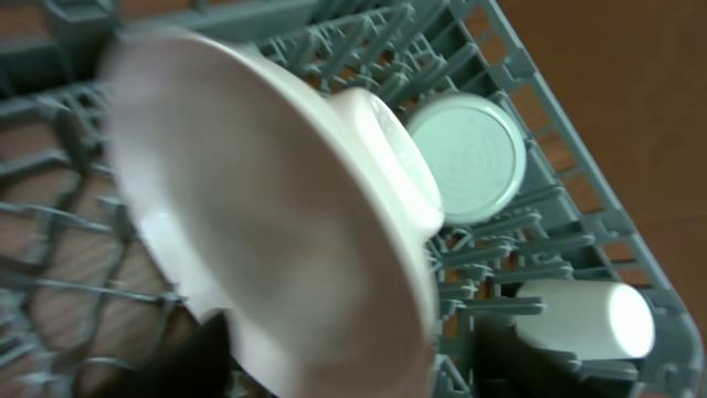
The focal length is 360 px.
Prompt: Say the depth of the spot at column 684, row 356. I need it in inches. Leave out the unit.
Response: 14.3

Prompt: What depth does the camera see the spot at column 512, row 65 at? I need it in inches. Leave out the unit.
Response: 15.0

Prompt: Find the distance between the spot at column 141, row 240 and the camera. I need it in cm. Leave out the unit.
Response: 24.6

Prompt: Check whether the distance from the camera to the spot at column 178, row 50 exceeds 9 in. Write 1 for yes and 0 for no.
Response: 0

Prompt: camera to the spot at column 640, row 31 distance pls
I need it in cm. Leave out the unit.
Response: 43.5

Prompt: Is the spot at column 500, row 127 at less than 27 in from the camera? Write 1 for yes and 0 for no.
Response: 1

